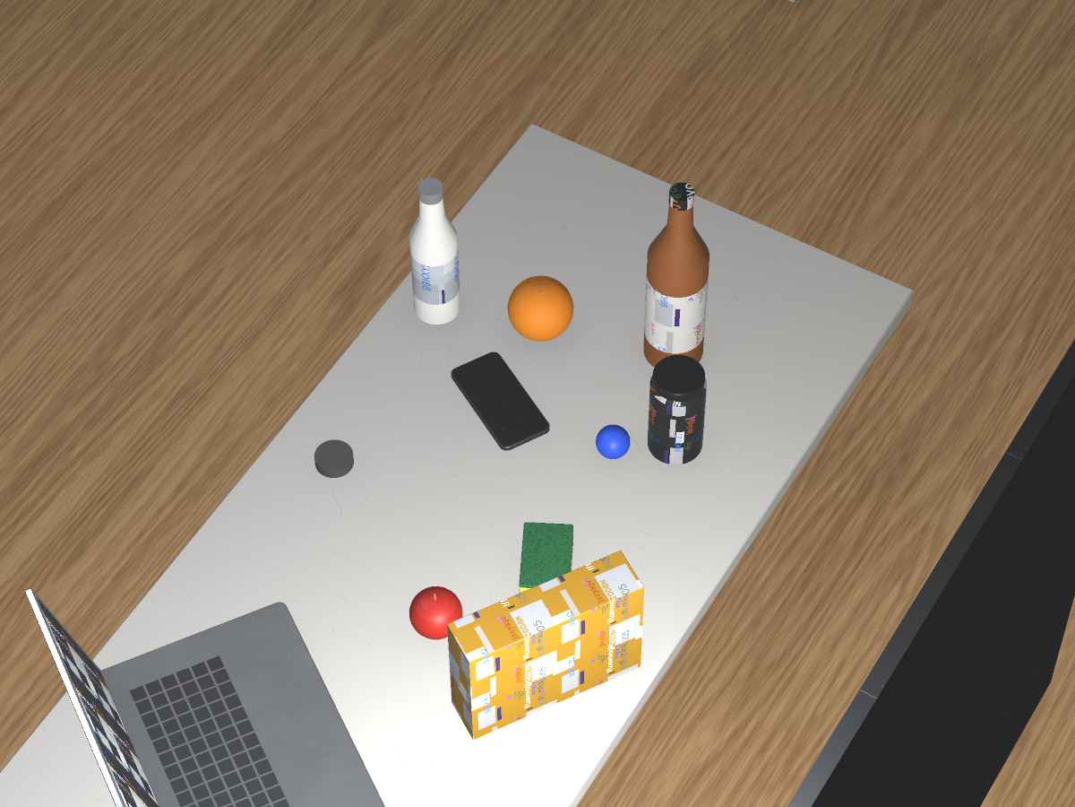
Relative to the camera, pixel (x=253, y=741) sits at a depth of 3.1 m.
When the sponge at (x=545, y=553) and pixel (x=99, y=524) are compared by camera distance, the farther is pixel (x=99, y=524).
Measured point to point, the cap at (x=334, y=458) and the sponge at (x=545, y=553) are 0.3 m apart.
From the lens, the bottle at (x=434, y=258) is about 3.4 m away.
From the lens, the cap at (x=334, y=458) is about 3.3 m away.
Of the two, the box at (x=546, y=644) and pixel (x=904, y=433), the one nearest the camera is the box at (x=546, y=644).
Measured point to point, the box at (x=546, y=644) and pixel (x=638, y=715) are 1.0 m apart.
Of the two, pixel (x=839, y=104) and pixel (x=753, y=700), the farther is pixel (x=839, y=104).
